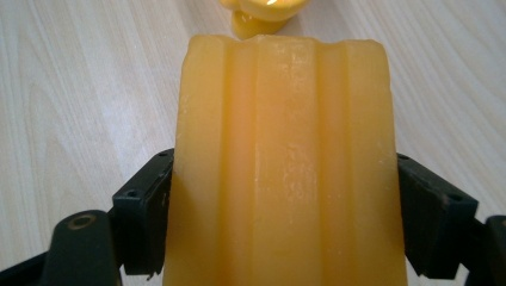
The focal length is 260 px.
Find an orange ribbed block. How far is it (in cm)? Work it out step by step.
Pixel: (281, 161)
Edge pixels: (174, 160), (396, 160)
Span in pixels = 396 − 174 = 222 px
True span ≈ 6.8 cm
Distance = focal length × true span / span in pixels = 260 × 6.8 / 222 = 8.0 cm
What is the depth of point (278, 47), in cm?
8.4
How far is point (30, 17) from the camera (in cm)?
19.0
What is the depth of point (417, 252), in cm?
7.1
